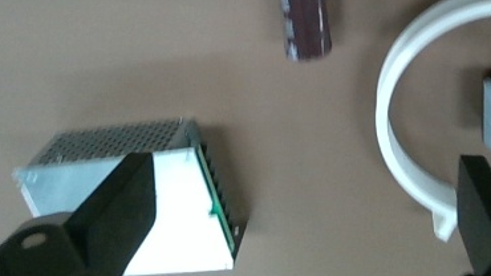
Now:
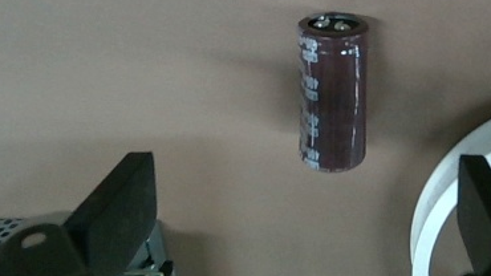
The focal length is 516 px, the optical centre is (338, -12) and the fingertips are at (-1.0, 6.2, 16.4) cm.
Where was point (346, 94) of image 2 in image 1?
[310, 4]
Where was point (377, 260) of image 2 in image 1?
[355, 126]
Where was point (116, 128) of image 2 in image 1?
[152, 54]
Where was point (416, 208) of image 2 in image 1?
[378, 84]
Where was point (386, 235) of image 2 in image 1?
[359, 107]
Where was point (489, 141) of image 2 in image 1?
[419, 26]
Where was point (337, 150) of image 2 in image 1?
[309, 45]
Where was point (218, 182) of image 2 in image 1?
[231, 84]
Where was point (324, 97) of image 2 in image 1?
[294, 9]
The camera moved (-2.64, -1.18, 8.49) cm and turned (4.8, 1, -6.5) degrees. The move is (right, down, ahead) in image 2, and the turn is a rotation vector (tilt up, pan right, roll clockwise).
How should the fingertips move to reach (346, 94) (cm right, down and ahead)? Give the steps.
In image 1: (310, 4)
Lens distortion: small
Without the rotation = (310, 4) rotated by (-4.8, -1, 6.5) degrees = (297, 44)
Shift in y = 44 − 94 = -50 px
Pixels from centre = 44 − (-12) = 56 px
Depth = (focal length × move down − pixels from centre × move ahead) / shift = (516 × (-1.18) − 56 × 8.49) / (-50) = (-608.88 − 475.44) / (-50) = -1084.32 / (-50) = 21.7 cm
Right of the camera = (x − centre x) × depth / focal length = (346 − 338) × 21.7 / 516 = 0.3 cm
Down from the camera = (y − centre y) × depth / focal length = (94 − (-12)) × 21.7 / 516 = 4.5 cm
Offset = (right, down, depth) − fingertips = (0.3, 4.5, 21.7) − (-1.0, 6.2, 16.4) = (1.3, -1.7, 5.3) cm
Between the fingers? no
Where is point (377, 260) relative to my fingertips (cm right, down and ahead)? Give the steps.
In image 1: (355, 126)
Lens distortion: small
Without the rotation = (355, 126) rotated by (-4.8, -1, 6.5) degrees = (328, 174)
Shift in y = 174 − 260 = -86 px
Pixels from centre = 174 − (-12) = 186 px
Depth = (focal length × move down − pixels from centre × move ahead) / shift = (516 × (-1.18) − 186 × 8.49) / (-86) = (-608.88 − 1579.14) / (-86) = -2188.02 / (-86) = 25.4 cm
Right of the camera ≈ 1.9 cm
Down from the camera ≈ 13.5 cm
Offset = (right, down, depth) − fingertips = (1.9, 13.5, 25.4) − (-1.0, 6.2, 16.4) = (2.9, 7.3, 9.0) cm
Between the fingers? no
